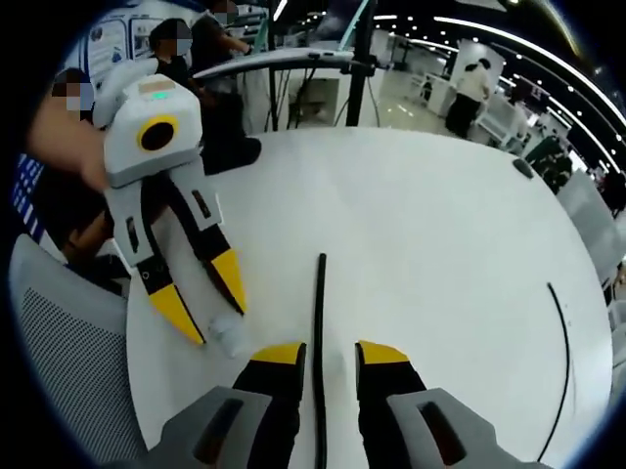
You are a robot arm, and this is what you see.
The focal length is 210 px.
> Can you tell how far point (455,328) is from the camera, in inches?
6.1 in
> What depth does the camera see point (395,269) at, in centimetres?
18.8 cm
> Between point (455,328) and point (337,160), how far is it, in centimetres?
25.9 cm
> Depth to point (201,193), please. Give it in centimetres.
14.0 cm
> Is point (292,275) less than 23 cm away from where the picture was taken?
yes
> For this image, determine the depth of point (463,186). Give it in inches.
11.2 in
